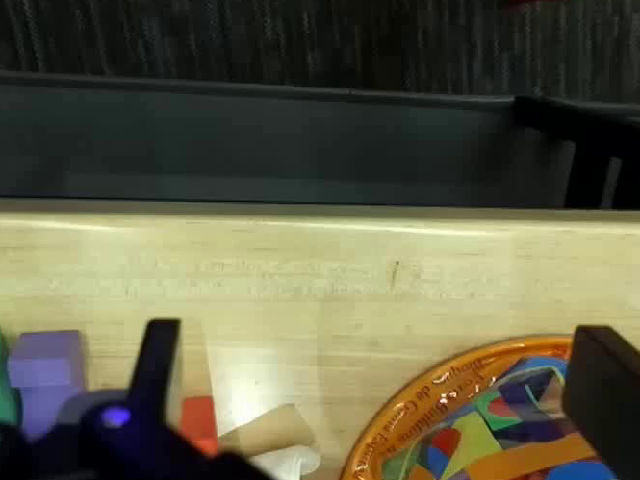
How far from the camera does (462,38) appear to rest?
1462mm

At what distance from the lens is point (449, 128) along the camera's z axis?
1.51 m

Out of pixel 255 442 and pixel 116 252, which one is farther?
pixel 255 442

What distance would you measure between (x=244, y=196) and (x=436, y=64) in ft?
1.54

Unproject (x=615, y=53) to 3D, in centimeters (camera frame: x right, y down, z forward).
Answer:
(59.5, -37.8, 152.5)

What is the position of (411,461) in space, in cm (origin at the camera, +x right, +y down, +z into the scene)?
(5.8, 14.3, 45.9)

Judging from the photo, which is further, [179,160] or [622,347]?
[179,160]

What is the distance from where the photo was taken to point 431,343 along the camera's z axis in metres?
0.49

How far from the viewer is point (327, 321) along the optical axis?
1.540 ft

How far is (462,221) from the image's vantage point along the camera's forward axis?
1.539ft

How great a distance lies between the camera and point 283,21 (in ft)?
4.58

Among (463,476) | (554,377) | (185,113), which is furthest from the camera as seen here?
(185,113)

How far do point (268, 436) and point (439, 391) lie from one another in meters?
0.12

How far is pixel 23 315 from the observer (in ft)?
1.42

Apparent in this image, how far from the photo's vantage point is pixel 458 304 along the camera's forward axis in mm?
482

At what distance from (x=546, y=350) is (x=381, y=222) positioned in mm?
144

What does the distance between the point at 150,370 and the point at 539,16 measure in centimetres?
149.8

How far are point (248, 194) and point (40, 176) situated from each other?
1.413ft

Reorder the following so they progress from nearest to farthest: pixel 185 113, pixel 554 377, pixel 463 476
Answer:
pixel 463 476
pixel 554 377
pixel 185 113

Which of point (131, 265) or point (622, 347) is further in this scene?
point (131, 265)

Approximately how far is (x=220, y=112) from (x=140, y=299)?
1.03 m

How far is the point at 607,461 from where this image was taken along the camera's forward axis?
148 mm

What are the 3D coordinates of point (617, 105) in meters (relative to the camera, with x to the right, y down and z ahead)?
(0.615, -0.279, 1.560)
